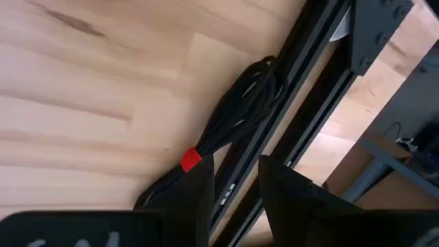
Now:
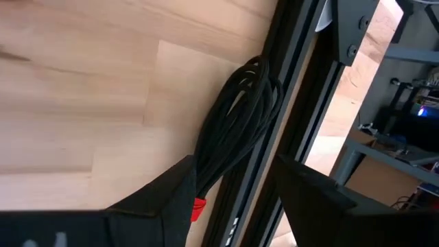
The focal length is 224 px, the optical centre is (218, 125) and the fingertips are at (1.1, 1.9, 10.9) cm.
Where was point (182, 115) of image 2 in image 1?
[203, 92]
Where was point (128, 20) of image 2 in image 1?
[174, 15]
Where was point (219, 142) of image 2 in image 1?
[228, 118]
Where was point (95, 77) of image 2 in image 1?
[145, 53]
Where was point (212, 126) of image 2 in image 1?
[226, 105]
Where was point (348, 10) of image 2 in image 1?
[366, 26]
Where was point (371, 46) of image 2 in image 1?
[398, 59]
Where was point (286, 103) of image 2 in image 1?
[292, 99]
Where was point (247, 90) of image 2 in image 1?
[257, 82]
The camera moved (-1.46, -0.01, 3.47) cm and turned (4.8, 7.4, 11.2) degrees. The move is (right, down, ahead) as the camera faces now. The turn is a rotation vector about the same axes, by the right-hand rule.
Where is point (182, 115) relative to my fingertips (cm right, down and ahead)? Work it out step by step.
Same point in image 1: (203, 92)
Lens distortion: small
Corrected for the turn = (203, 92) rotated by (-4.8, -7.4, -11.2) degrees = (170, 117)
Shift in x = 170 - 182 = -12 px
Pixels from centre = 170 - 218 = -48 px
Depth = (focal length · move right - pixels from centre · move ahead) / shift = (224 · (-1.46) - (-48) · 3.47) / (-12) = (-327.04 - (-166.56)) / (-12) = -160.48 / (-12) = 13.4 cm
Right of the camera = (x - centre x) · depth / focal length = (182 - 218) · 13.4 / 224 = -2.2 cm
Down from the camera = (y - centre y) · depth / focal length = (115 - 125) · 13.4 / 224 = -0.6 cm
Offset = (right, down, depth) - fingertips = (-2.2, -0.6, 13.4) - (1.1, 1.9, 10.9) = (-3.3, -2.5, 2.5) cm
Between the fingers? no
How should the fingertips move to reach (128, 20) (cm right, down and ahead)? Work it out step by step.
Same point in image 1: (174, 15)
Lens distortion: small
Corrected for the turn = (174, 15) rotated by (-4.8, -7.4, -11.2) degrees = (126, 47)
Shift in y = 47 - 20 = 27 px
Pixels from centre = 47 - 125 = -78 px
Depth = (focal length · move down - pixels from centre · move ahead) / shift = (224 · (-0.01) - (-78) · 3.47) / 27 = (-2.24 - (-270.66)) / 27 = 268.42 / 27 = 9.9 cm
Right of the camera = (x - centre x) · depth / focal length = (128 - 218) · 9.9 / 224 = -4.0 cm
Down from the camera = (y - centre y) · depth / focal length = (20 - 125) · 9.9 / 224 = -4.6 cm
Offset = (right, down, depth) - fingertips = (-4.0, -4.6, 9.9) - (1.1, 1.9, 10.9) = (-5.1, -6.5, -1.0) cm
Between the fingers? no
